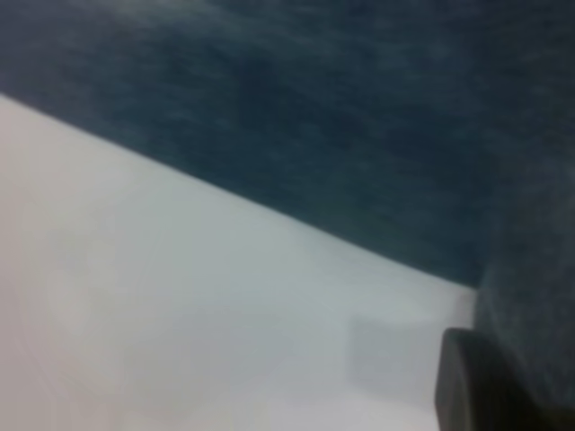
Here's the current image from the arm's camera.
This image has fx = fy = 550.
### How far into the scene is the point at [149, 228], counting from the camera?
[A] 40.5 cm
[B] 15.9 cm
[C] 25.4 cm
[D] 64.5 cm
B

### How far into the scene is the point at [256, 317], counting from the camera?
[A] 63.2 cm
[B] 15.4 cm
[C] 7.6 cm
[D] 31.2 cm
B

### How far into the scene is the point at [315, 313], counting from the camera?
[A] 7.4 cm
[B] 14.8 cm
B

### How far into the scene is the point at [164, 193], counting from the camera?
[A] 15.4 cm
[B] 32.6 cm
A

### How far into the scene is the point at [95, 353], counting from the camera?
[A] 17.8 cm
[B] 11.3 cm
A

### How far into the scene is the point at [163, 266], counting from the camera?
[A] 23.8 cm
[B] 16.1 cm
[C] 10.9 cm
B

